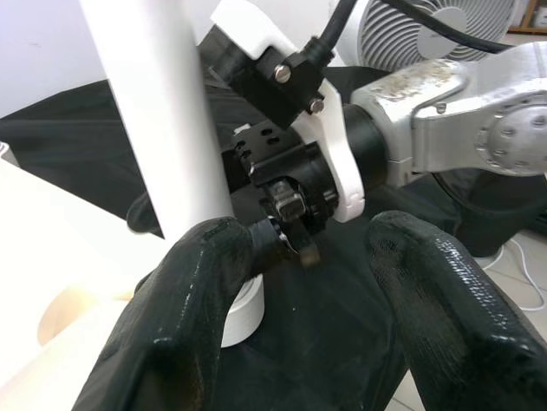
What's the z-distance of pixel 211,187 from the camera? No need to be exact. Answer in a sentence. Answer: The camera sees pixel 211,187 at a depth of 169 mm.
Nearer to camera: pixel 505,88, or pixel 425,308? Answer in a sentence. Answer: Out of pixel 505,88 and pixel 425,308, closest to the camera is pixel 425,308.
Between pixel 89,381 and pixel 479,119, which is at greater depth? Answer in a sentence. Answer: Of the two, pixel 89,381 and pixel 479,119, the farther is pixel 479,119.
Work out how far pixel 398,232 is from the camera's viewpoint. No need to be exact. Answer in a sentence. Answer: The estimated depth of pixel 398,232 from the camera is 82 mm.
